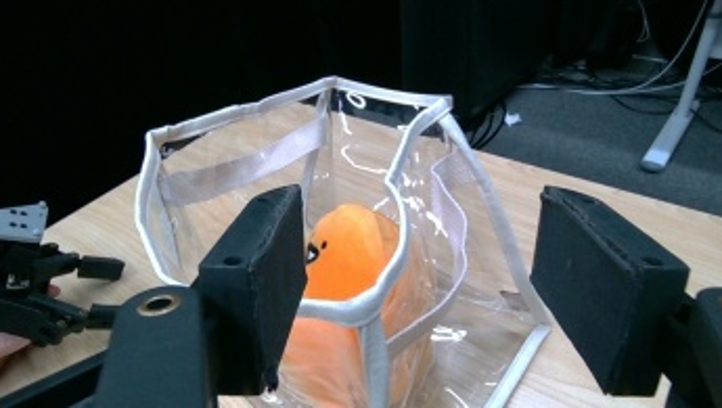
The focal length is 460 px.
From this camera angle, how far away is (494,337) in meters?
0.367

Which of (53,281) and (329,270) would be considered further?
(53,281)

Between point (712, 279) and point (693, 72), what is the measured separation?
4.700ft

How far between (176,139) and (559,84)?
1910 millimetres

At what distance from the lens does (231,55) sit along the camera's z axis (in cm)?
121.8

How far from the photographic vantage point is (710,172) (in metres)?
1.349

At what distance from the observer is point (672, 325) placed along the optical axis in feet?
0.222

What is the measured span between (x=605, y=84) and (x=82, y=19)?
1.789m

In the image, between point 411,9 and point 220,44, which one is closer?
point 220,44

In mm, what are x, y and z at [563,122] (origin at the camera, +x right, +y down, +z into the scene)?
(766, -308, 1674)

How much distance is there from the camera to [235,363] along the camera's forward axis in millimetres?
75

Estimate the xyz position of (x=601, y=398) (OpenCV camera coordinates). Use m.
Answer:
(0.174, 0.140, 0.317)

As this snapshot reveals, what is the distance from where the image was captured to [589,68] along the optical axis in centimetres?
190.1

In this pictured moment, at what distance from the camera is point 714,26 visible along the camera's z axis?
4.419 ft

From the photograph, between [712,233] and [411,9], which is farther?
[411,9]

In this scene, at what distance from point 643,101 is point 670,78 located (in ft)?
0.448

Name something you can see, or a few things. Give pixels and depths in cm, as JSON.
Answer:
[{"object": "bag", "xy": [361, 268], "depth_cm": 28.1}]

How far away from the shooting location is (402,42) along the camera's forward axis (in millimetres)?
1462
